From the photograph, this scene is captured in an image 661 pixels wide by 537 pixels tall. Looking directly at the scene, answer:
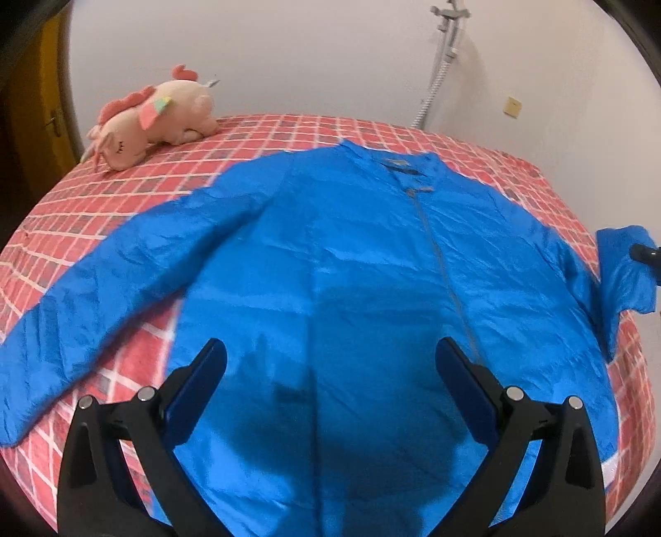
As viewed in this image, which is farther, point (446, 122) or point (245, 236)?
point (446, 122)

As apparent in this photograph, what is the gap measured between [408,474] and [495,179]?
1.853 ft

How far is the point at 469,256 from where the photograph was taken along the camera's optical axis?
0.26 m

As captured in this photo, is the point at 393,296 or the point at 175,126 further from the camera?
the point at 175,126

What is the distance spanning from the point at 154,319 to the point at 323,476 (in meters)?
0.18

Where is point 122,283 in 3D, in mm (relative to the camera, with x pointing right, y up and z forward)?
(-178, -10, 160)

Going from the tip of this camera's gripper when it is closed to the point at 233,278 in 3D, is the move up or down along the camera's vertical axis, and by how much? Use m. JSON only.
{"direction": "up", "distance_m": 0.030}

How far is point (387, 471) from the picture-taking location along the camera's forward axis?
111 millimetres

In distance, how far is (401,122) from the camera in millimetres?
905

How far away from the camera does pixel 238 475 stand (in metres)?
0.10

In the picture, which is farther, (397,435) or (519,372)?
(519,372)

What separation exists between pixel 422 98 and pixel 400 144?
1.901 ft

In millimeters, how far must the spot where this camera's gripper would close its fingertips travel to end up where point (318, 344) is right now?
37

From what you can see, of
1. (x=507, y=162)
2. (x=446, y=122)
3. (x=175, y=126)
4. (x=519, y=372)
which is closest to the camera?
(x=519, y=372)

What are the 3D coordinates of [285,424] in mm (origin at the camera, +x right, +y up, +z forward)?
(-27, -89, 126)

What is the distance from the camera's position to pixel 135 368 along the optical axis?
14.5 cm

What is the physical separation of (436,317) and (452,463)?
0.11 metres

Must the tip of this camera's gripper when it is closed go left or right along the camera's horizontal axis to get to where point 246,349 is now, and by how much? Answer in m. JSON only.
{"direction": "left", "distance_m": 0.056}

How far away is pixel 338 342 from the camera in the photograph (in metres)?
0.17

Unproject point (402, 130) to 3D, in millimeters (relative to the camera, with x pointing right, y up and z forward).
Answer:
(185, 374, 580)

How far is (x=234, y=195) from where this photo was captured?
25.0 centimetres

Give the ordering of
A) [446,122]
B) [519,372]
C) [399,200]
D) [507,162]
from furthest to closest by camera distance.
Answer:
[446,122]
[507,162]
[399,200]
[519,372]

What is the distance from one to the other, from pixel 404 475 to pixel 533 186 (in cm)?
73.0

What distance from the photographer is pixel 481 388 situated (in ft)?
0.22

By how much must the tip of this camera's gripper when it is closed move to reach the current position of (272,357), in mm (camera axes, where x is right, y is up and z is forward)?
(-38, -20, 23)

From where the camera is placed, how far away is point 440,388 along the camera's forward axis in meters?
0.15

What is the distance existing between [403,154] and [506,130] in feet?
3.10
